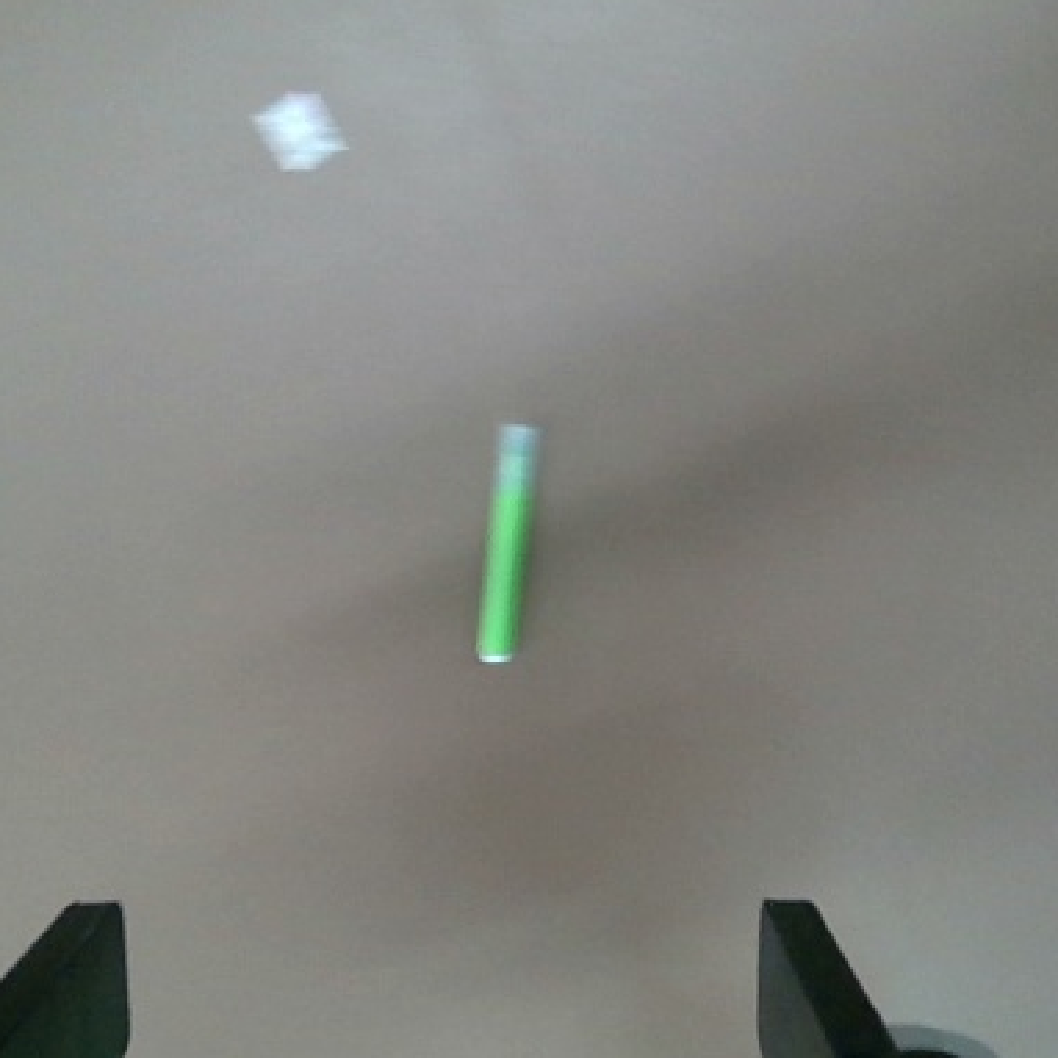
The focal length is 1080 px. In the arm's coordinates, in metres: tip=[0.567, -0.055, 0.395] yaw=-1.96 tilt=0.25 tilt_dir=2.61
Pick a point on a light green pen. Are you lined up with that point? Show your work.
Light green pen: at (519, 438)
Where the gripper would land: (518, 383)
Offset right in the picture ≈ 0.000 m
Offset up in the picture ≈ -0.028 m
Picture right, in the arm's axes = (cos(yaw), sin(yaw)) = (cos(-1.96), sin(-1.96)) = (-0.379, -0.925)
Picture up, in the arm's axes = (-sin(yaw), cos(yaw)) = (0.925, -0.379)
Move = offset right × picture right + offset up × picture up = 0.000 × (-0.379, -0.925) + (-0.028) × (0.925, -0.379) = (-0.026, 0.011) m
Target = tip + move = (0.567, -0.055) + (-0.026, 0.011) = (0.541, -0.044) m
Length of the move = √((-0.026)² + 0.011²) = 0.028 m
Lined up (within 0.02 m)? 0.028 ≥ 0.02, so no
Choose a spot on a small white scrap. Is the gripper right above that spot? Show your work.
Small white scrap: at (297, 131)
Where the gripper would land: (518, 383)
Offset right in the picture ≈ -0.100 m
Offset up in the picture ≈ 0.121 m
Picture right, in the arm's axes = (cos(yaw), sin(yaw)) = (cos(-1.96), sin(-1.96)) = (-0.379, -0.925)
Picture up, in the arm's axes = (-sin(yaw), cos(yaw)) = (0.925, -0.379)
Move = offset right × picture right + offset up × picture up = -0.100 × (-0.379, -0.925) + 0.121 × (0.925, -0.379) = (0.150, 0.047) m
Target = tip + move = (0.567, -0.055) + (0.150, 0.047) = (0.717, -0.008) m
Length of the move = √(0.150² + 0.047²) = 0.157 m
Lined up (within 0.02 m)? 0.157 ≥ 0.02, so no
